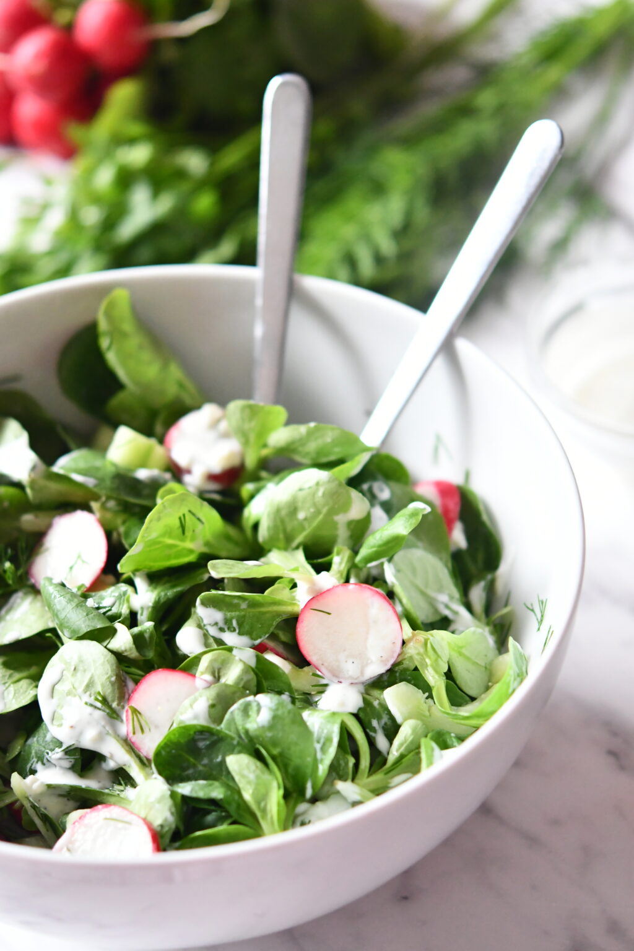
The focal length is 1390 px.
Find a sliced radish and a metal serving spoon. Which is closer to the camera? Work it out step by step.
Sliced radish: at (350, 633), depth ≈ 38.3 cm
Metal serving spoon: at (278, 221), depth ≈ 45.1 cm
Comparison: 38.3 < 45.1
Answer: sliced radish
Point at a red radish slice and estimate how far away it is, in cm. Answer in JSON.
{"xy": [108, 835], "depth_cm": 35.1}
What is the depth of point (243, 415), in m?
0.440
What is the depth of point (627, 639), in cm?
46.3
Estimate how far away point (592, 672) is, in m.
0.451
